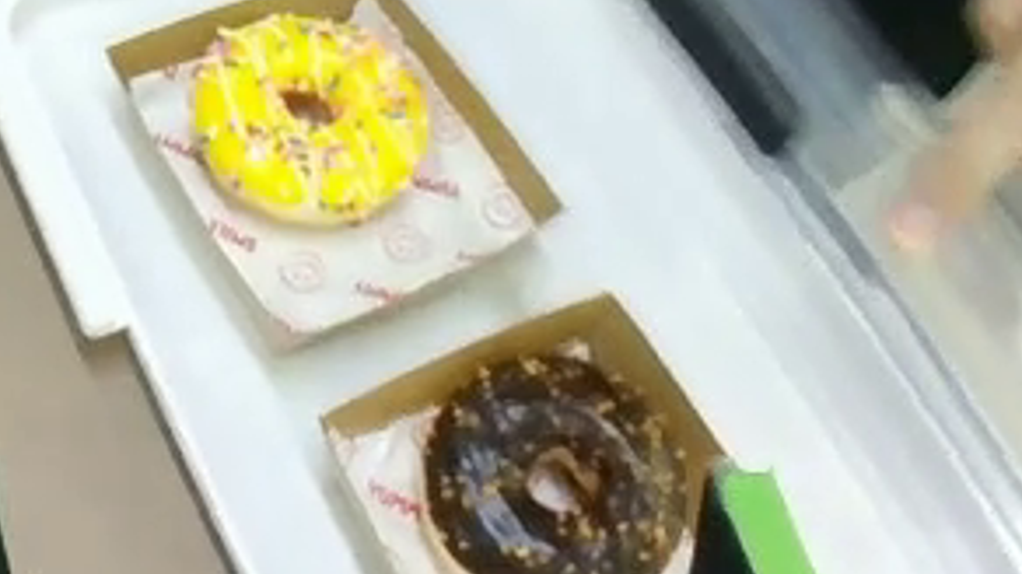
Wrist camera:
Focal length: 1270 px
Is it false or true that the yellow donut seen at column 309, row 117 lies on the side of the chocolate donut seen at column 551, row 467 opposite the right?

True

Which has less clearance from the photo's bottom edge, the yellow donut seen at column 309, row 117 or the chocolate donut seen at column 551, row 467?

The chocolate donut

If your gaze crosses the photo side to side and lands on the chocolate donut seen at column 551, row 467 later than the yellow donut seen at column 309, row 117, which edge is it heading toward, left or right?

Right

